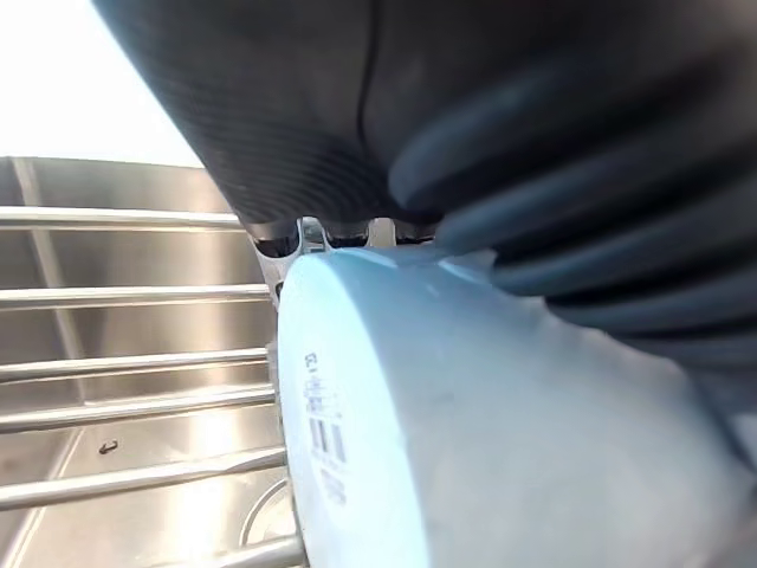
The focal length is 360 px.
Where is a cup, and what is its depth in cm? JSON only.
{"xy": [472, 414], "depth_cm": 5.9}
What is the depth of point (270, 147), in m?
0.074
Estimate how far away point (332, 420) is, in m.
0.074
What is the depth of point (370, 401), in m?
0.062
